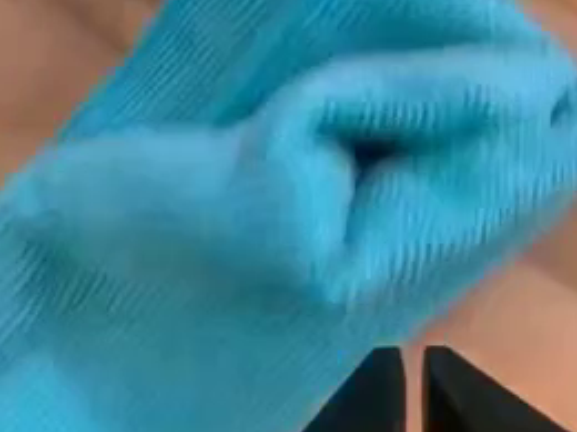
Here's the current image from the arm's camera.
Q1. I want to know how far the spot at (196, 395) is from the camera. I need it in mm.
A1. 164 millimeters

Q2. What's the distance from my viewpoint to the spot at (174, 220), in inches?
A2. 5.7 inches

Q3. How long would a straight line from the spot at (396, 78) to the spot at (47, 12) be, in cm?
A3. 10.5 centimeters

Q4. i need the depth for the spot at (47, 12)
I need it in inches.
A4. 7.6 inches

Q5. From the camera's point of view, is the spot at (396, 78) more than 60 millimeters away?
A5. yes

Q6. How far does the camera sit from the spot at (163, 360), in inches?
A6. 6.4 inches

